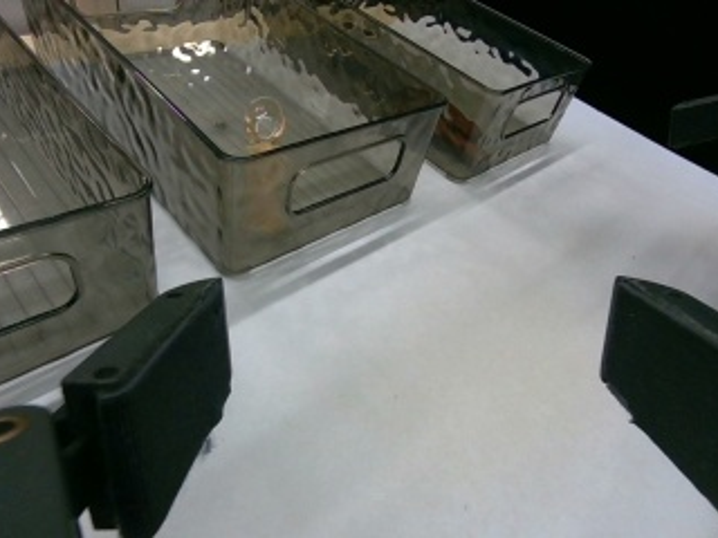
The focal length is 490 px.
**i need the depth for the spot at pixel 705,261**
36.8 centimeters

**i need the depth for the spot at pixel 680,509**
21.7 centimeters

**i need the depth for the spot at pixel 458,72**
32.9 centimeters

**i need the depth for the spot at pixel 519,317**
28.5 centimeters

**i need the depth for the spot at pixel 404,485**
20.3 centimeters

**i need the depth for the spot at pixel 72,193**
27.8 centimeters

